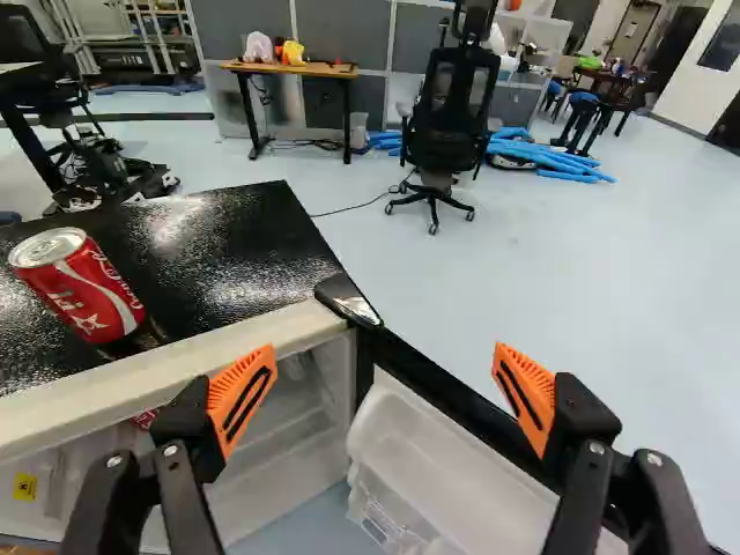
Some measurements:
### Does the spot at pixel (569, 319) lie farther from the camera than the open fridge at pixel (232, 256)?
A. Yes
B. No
A

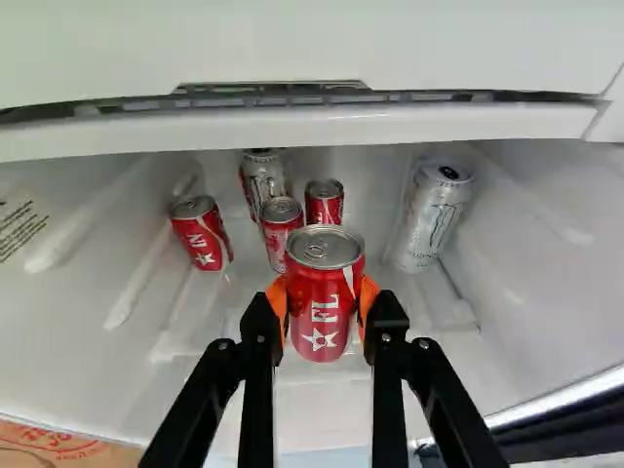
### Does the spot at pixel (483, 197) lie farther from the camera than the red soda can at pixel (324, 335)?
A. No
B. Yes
B

